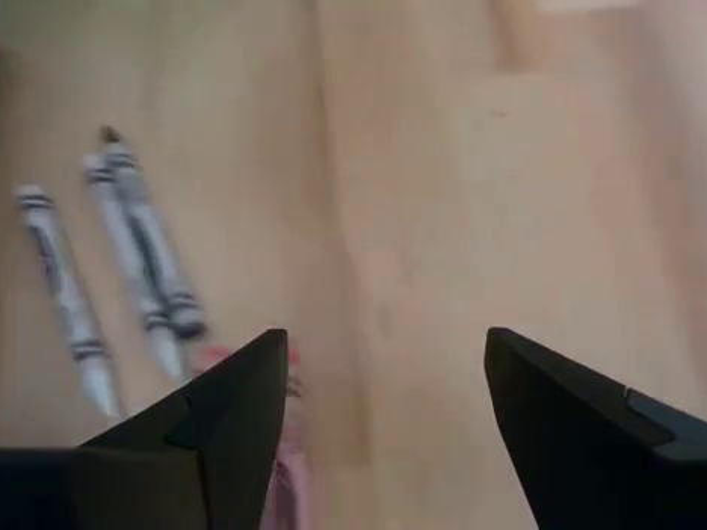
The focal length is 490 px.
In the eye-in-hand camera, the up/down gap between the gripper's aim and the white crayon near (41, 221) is 0.006 metres up.
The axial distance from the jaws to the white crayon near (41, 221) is 0.081 metres.
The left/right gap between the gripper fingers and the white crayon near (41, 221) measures 0.126 metres left.
